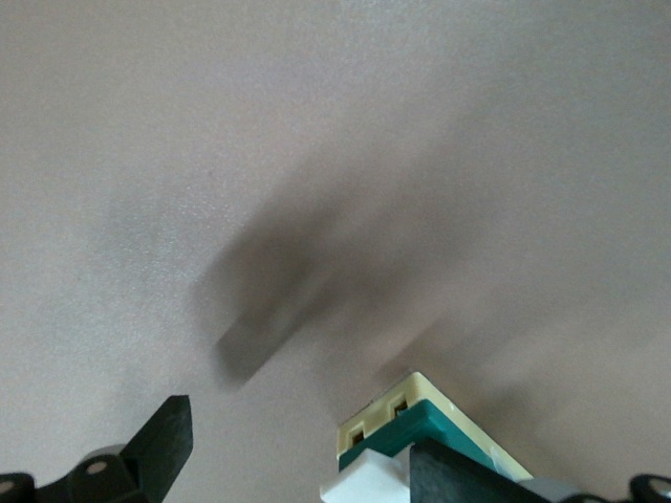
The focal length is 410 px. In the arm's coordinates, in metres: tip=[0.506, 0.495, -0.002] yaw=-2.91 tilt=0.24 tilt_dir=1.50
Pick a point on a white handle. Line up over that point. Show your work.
White handle: at (368, 481)
Going straight down, the gripper lands at: (311, 400)
Offset right in the picture ≈ 0.023 m
Offset up in the picture ≈ -0.002 m
Picture right, in the arm's axes = (cos(yaw), sin(yaw)) = (cos(-2.91), sin(-2.91)) = (-0.973, -0.230)
Picture up, in the arm's axes = (-sin(yaw), cos(yaw)) = (0.230, -0.973)
Move = offset right · picture right + offset up · picture up = 0.023 · (-0.973, -0.230) + (-0.002) · (0.230, -0.973) = (-0.023, -0.003) m
Target = tip + move = (0.506, 0.495) + (-0.023, -0.003) = (0.483, 0.492) m
Distance to move = √((-0.023)² + (-0.003)²) = 0.023 m
Lined up before moving (within 0.02 m)? 0.023 ≥ 0.02, so no
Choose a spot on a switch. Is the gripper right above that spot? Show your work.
Switch: at (419, 430)
Going straight down, the gripper lands at: (311, 400)
Offset right in the picture ≈ 0.039 m
Offset up in the picture ≈ 0.010 m, after correcting for the viewing angle (in raw pixels, the point is below the landing spot)
Picture right, in the arm's axes = (cos(yaw), sin(yaw)) = (cos(-2.91), sin(-2.91)) = (-0.973, -0.230)
Picture up, in the arm's axes = (-sin(yaw), cos(yaw)) = (0.230, -0.973)
Move = offset right · picture right + offset up · picture up = 0.039 · (-0.973, -0.230) + 0.010 · (0.230, -0.973) = (-0.036, -0.019) m
Target = tip + move = (0.506, 0.495) + (-0.036, -0.019) = (0.470, 0.476) m
Distance to move = √((-0.036)² + (-0.019)²) = 0.041 m
Lined up (within 0.02 m)? 0.041 ≥ 0.02, so no
